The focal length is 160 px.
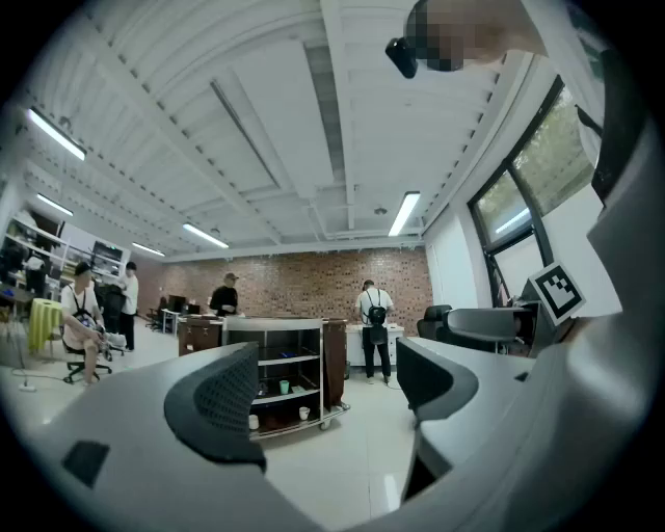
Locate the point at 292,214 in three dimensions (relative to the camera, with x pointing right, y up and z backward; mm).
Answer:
(-771, 971, -3006)

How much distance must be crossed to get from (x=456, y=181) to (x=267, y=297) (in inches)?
170.34

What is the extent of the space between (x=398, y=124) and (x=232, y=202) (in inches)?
99.02

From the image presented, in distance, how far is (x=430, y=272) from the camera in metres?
3.21

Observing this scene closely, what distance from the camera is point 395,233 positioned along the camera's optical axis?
2863 millimetres

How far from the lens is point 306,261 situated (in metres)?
3.70

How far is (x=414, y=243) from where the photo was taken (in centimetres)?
338.4

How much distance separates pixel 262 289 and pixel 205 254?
2.39m

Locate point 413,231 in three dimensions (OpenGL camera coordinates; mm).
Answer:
(1742, 684, -3093)

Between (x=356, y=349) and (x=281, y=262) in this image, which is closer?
(x=356, y=349)

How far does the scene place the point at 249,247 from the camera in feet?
12.98

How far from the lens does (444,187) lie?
216.9 centimetres

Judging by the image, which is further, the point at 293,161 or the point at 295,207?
the point at 295,207

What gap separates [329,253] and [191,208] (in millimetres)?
3152

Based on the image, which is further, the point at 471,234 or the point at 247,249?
the point at 247,249

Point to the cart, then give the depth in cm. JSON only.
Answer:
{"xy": [278, 375], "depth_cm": 134.5}

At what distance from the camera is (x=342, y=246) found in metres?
3.59

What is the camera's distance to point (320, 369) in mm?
1161
